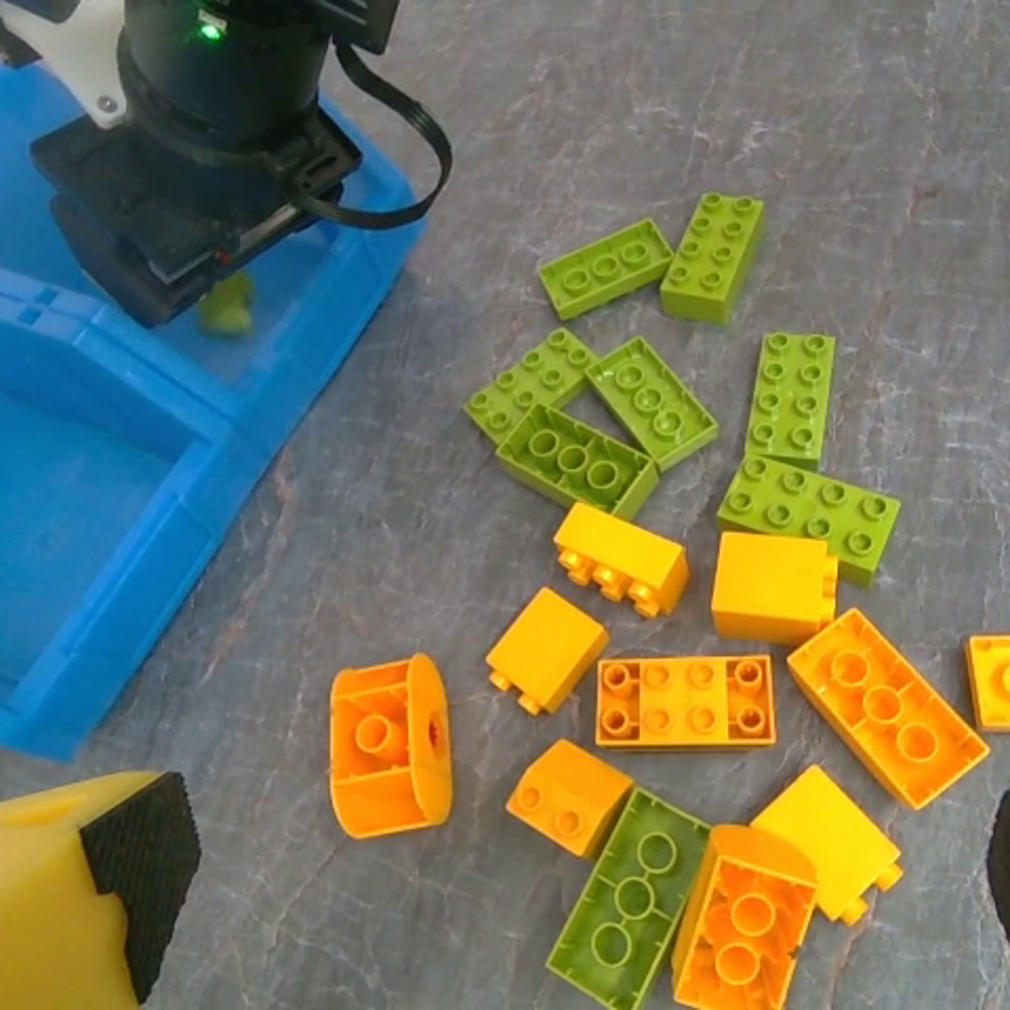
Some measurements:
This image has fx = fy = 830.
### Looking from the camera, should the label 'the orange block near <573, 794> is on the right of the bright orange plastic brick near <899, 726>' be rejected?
yes

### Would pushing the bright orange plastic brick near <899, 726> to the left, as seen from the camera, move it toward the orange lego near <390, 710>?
yes

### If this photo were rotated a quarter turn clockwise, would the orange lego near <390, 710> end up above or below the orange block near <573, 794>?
above

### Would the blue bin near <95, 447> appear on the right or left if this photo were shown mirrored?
right

